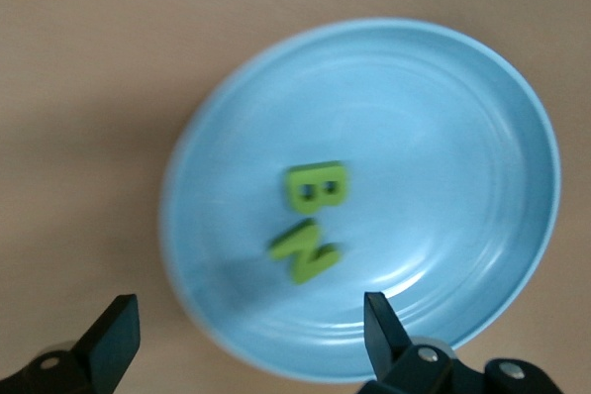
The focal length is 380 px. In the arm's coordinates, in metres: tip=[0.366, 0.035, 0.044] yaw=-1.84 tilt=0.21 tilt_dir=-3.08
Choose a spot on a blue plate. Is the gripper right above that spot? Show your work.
Blue plate: pixel (440, 134)
Where the gripper would land: (249, 246)
Error right in the image ≈ 0.099 m
Error up in the image ≈ 0.059 m
Image right, in the arm's axes = (cos(yaw), sin(yaw)) = (cos(-1.84), sin(-1.84)) = (-0.266, -0.964)
Image up, in the arm's axes = (-sin(yaw), cos(yaw)) = (0.964, -0.266)
Move = error right × image right + error up × image up = 0.099 × (-0.266, -0.964) + 0.059 × (0.964, -0.266) = (0.031, -0.111) m
New position = tip + move = (0.366, 0.035) + (0.031, -0.111) = (0.397, -0.076) m
Distance to move = √(0.031² + (-0.111)²) = 0.115 m
Lined up (within 0.02 m)? 0.115 ≥ 0.02, so no
